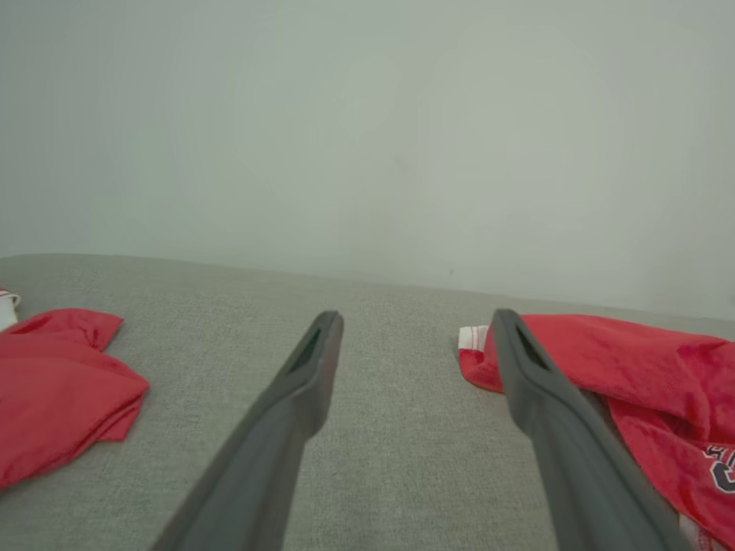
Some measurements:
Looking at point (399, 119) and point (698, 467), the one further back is point (399, 119).
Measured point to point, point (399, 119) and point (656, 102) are 44 cm apart.
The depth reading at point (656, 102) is 57 cm.
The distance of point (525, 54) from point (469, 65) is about 9 cm.
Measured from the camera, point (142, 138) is 53 cm away.
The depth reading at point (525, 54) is 52 cm.
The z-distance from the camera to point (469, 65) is 52 cm.
